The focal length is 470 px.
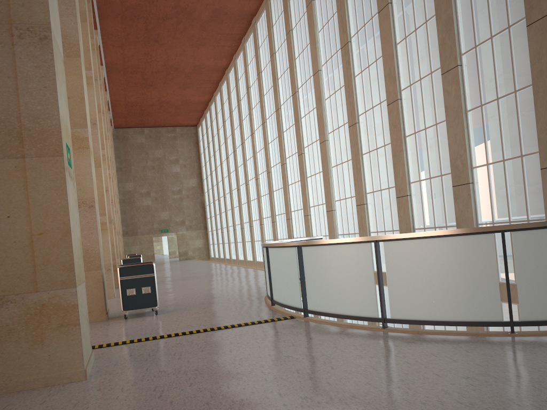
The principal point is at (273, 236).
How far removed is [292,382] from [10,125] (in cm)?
569

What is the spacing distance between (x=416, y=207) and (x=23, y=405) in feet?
45.7

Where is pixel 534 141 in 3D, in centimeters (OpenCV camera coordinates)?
(653, -236, 1182)

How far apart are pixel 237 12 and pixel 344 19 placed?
46.6 ft

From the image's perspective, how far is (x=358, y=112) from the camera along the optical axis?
20291mm

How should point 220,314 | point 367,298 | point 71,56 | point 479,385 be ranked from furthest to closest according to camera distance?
point 71,56, point 220,314, point 367,298, point 479,385

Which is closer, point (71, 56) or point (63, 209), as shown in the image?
point (63, 209)

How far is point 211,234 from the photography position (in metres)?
60.0

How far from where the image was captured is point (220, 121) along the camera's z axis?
47.9 metres

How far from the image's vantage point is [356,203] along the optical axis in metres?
21.0

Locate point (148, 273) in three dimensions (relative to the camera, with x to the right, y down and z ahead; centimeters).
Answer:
(-361, 109, 1366)

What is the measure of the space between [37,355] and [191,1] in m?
28.4

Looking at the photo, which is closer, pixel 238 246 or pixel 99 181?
pixel 99 181

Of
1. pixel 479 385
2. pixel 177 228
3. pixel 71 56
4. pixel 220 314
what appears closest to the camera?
pixel 479 385

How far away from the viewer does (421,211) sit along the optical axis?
16653 mm

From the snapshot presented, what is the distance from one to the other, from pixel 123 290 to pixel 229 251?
35718 mm

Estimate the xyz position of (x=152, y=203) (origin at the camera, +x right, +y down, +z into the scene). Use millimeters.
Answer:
(-15410, -4117, 60204)

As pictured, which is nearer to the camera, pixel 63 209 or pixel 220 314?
pixel 63 209

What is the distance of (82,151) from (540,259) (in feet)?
39.0

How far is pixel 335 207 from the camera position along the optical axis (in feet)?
77.1

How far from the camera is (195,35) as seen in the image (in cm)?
3501

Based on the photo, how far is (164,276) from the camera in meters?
31.7

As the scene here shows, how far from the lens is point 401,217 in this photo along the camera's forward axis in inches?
694
